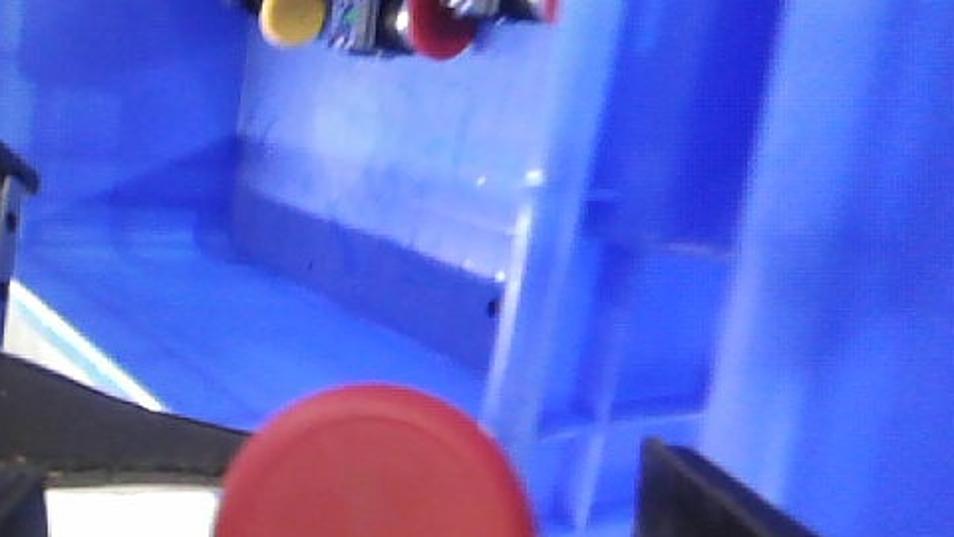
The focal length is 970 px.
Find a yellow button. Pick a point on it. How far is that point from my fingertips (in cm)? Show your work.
Where the fingertips would meet: at (341, 530), depth ≈ 11.7 cm
Yellow button: at (295, 6), depth ≈ 50.4 cm
Forward = object depth − fingertip depth = 50.4 − 11.7 = 38.7 cm
Right of the fingertips ≈ -2.2 cm
Down from the fingertips ≈ -16.5 cm
Distance = √(forward² + right² + down²) = √(38.7² + (-2.2)² + (-16.5)²) = 42.1 cm
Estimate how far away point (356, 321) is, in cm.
48.5
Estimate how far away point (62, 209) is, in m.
0.551
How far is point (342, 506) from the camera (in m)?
0.119
